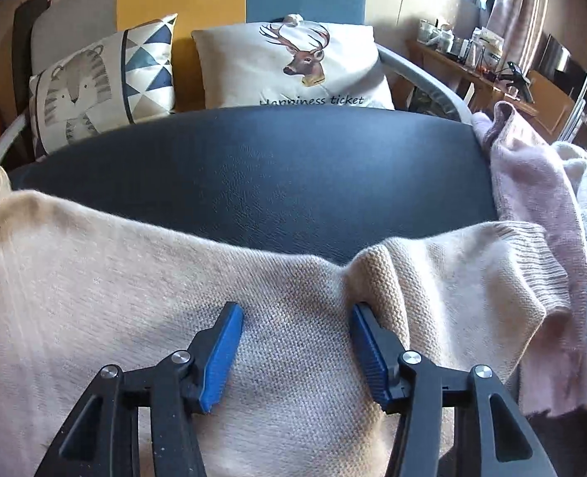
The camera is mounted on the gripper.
Can you tell if the spot at (83, 344) is more than 1.9 in away from the camera? Write 1 for yes and 0 for no.
1
Could you check if the spot at (455, 193) is closer to the camera than 20 in? Write 1 for yes and 0 for no.
1
Work out how far the spot at (491, 345) is from the camera's viewpoint.
~4.7 in
